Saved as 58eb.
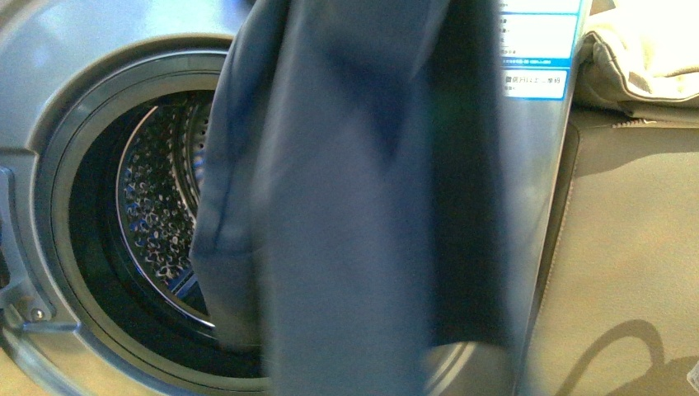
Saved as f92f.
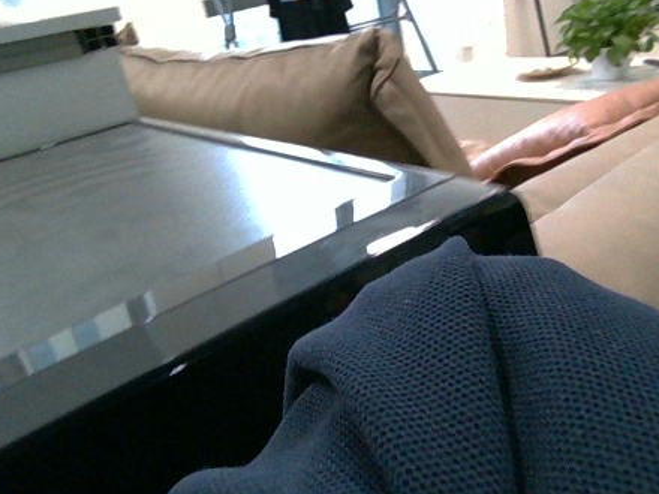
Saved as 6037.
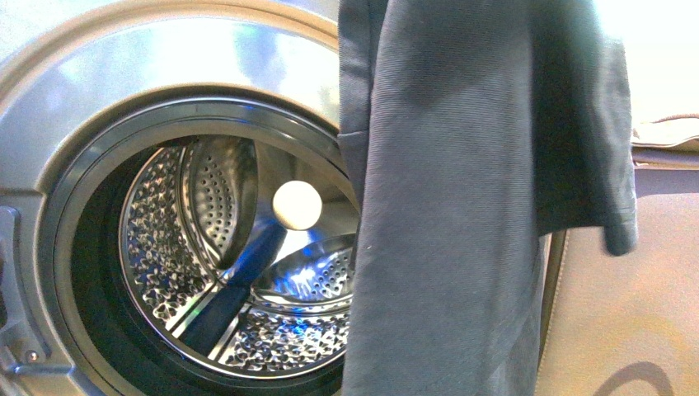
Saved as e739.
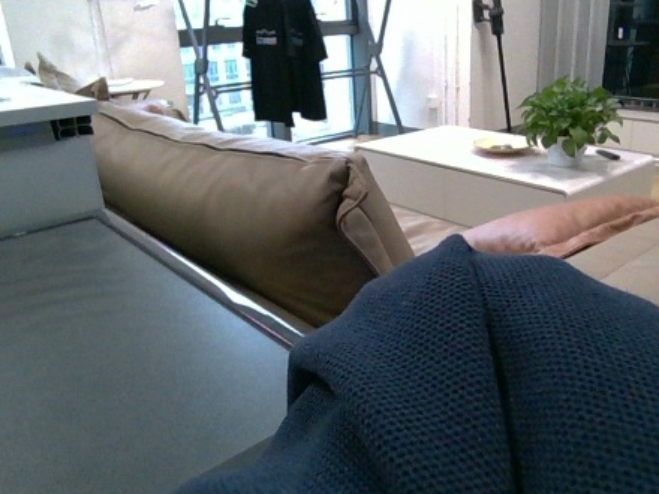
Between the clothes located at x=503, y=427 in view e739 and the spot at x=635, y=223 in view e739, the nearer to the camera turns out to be the clothes located at x=503, y=427 in view e739.
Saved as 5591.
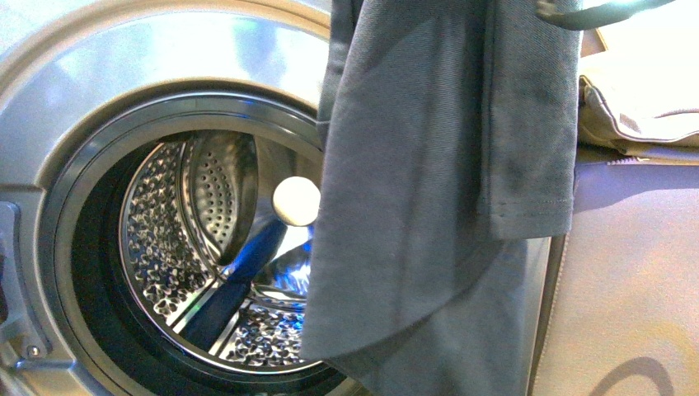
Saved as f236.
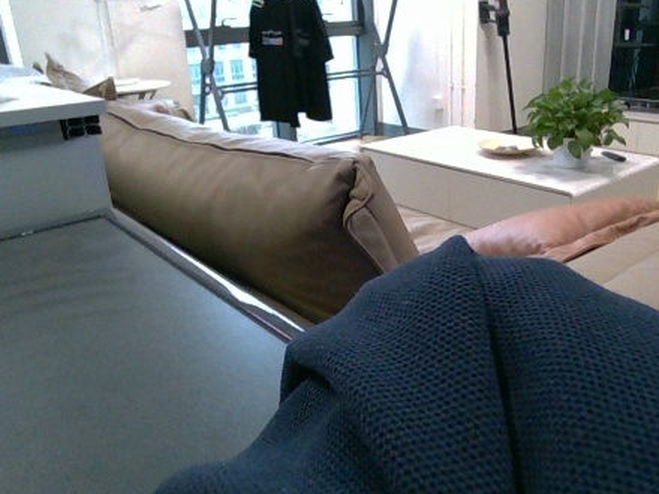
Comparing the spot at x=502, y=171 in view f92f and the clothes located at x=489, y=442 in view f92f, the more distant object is the spot at x=502, y=171 in view f92f.
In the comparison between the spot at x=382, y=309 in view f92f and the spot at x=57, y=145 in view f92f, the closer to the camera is the spot at x=382, y=309 in view f92f.
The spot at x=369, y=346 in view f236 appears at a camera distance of 3.0 inches.
